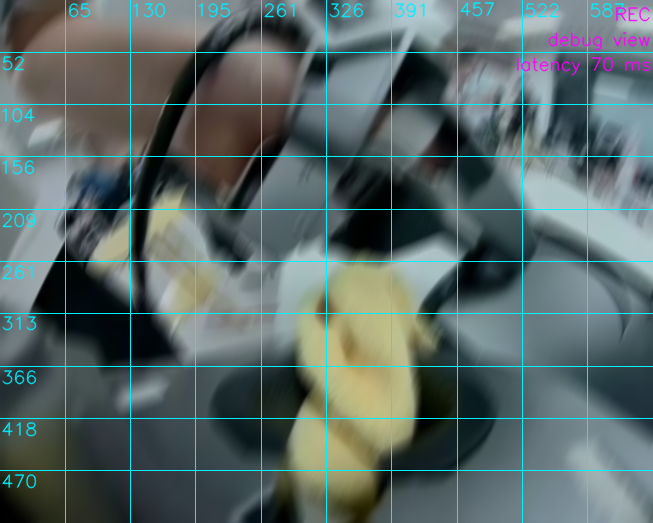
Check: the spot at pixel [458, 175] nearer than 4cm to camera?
no
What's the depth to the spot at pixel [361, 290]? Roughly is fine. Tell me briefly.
The camera is 7cm from the spot at pixel [361, 290].
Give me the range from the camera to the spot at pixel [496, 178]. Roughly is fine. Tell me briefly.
The camera is 7cm from the spot at pixel [496, 178].
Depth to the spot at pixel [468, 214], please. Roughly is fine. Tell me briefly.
The spot at pixel [468, 214] sits about 8cm away.
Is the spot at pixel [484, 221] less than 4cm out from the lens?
no
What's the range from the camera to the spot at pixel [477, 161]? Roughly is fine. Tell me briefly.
That's 7cm.
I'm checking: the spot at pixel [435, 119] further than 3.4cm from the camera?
yes
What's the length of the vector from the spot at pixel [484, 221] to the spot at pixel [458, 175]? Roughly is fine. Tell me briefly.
About 3cm, straight-line.
